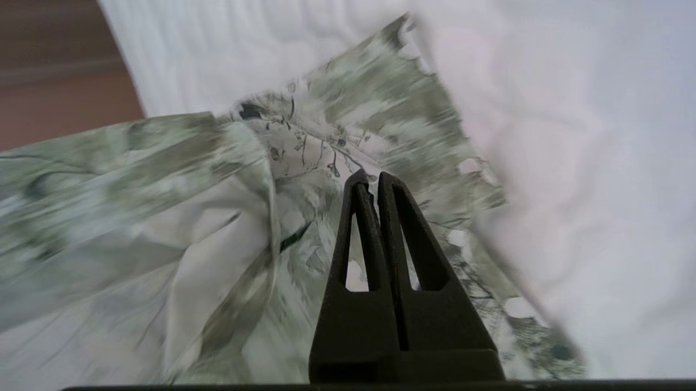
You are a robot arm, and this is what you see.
Q: How far is the point at (x=464, y=142) from me, looking through this camera? Answer in a sentence.
A: The distance between the lens and the point at (x=464, y=142) is 259mm.
Q: What is the direct line distance between the point at (x=453, y=100) and the point at (x=479, y=161)? Answer in a sentence.
A: The distance separating the point at (x=453, y=100) and the point at (x=479, y=161) is roughly 50mm.
Q: Camera-to-point at (x=479, y=161) range? Tell me briefly.
A: The point at (x=479, y=161) lies at roughly 261mm from the camera.
Q: Camera-to-point at (x=377, y=30) range? Answer in a sentence.
A: In camera coordinates, the point at (x=377, y=30) has a depth of 287mm.
Q: Depth of the point at (x=502, y=209) from the viewer? Answer in a sentence.
A: In this image, the depth of the point at (x=502, y=209) is roughly 283mm.
Q: Distance of the point at (x=402, y=114) from the lens? Answer in a sentence.
A: The estimated depth of the point at (x=402, y=114) from the camera is 266mm.
